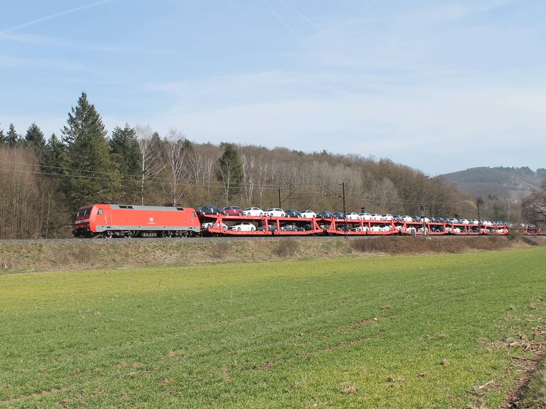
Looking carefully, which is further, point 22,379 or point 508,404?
point 22,379

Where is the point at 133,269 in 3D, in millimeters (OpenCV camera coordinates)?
(-11941, 5594, 40388)

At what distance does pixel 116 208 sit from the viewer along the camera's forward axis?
49.8 m

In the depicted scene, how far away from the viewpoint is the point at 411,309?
59.6 ft

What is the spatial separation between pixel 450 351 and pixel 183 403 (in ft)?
21.5

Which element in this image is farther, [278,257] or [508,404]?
[278,257]

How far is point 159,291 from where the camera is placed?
83.8 feet

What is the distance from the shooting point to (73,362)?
11170 mm

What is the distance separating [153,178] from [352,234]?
34310mm

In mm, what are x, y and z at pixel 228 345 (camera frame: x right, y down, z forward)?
(-1189, 3765, 12702)

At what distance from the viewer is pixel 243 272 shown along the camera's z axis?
38413 millimetres

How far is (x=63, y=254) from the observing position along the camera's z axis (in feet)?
134

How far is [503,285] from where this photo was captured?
25.7 meters

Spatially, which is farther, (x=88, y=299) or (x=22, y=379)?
(x=88, y=299)

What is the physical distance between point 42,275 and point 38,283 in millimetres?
5778

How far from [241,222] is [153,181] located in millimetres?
22399

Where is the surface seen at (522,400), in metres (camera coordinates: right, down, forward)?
(4.26, 3.35, 8.34)

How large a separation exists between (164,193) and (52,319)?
6164 centimetres

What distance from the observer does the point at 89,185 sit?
66885mm

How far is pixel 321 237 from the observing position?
223ft

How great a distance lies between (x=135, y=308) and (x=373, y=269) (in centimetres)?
2432

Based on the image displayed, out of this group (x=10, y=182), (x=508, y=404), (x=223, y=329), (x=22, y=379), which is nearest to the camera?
(x=508, y=404)

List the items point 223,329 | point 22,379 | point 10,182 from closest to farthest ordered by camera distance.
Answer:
1. point 22,379
2. point 223,329
3. point 10,182
